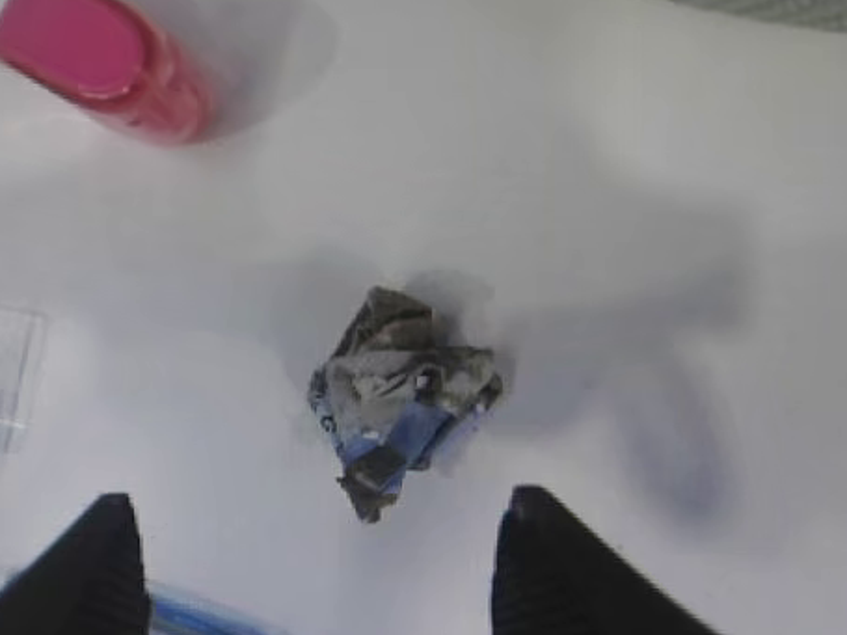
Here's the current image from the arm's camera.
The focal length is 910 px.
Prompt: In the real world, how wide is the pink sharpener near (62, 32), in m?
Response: To fit around the pink sharpener near (62, 32), the fingers should spread 0.018 m.

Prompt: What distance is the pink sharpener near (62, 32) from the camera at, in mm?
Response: The pink sharpener near (62, 32) appears at a camera distance of 155 mm.

